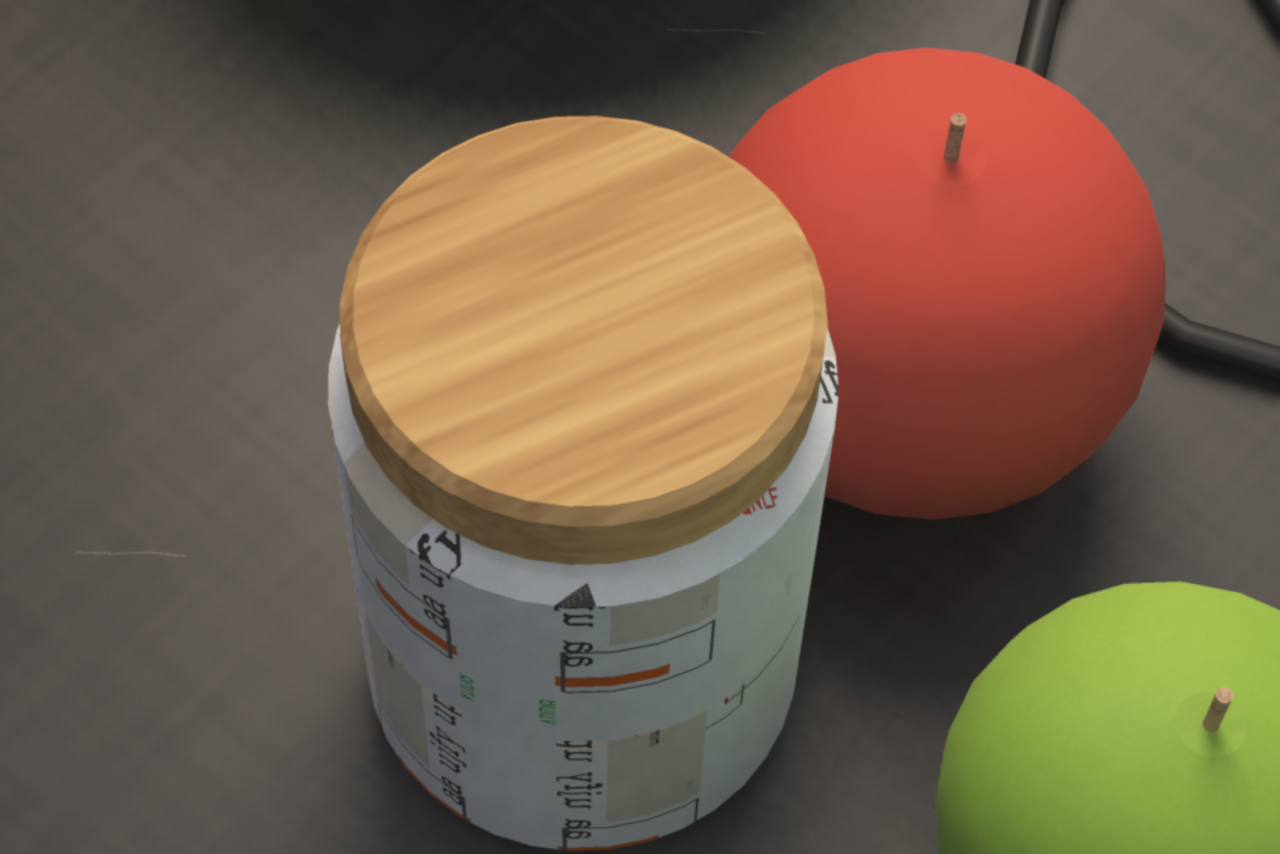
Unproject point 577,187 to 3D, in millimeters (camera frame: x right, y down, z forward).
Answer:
(-9, -34, 404)

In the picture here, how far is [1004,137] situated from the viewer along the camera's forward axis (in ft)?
1.512

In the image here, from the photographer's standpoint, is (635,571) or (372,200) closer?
(635,571)

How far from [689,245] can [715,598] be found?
50 mm

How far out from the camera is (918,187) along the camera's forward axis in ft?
1.492

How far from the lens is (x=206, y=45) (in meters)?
0.561

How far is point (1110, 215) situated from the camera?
462 mm

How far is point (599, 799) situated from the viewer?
0.451m

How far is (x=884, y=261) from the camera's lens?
45.2 cm

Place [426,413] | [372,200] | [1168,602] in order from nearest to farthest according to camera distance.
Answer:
[426,413], [1168,602], [372,200]

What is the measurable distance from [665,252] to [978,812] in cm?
10.0

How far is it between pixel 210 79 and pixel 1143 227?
0.193 metres

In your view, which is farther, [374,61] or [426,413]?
[374,61]

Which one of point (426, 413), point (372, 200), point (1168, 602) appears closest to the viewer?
point (426, 413)

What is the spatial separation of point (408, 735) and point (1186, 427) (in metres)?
0.159

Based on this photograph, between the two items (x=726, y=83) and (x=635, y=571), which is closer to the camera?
(x=635, y=571)

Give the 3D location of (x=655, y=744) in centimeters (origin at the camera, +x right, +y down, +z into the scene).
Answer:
(0.2, 4.9, 43.7)

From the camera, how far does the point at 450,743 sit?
44.7 centimetres

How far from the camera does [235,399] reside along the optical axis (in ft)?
1.703

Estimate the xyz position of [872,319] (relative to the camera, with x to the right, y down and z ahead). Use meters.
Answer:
(0.037, -0.017, 0.452)

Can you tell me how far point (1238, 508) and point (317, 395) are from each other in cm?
16.9

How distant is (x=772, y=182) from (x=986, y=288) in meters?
0.041

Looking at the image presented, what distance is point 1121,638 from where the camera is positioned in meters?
0.427
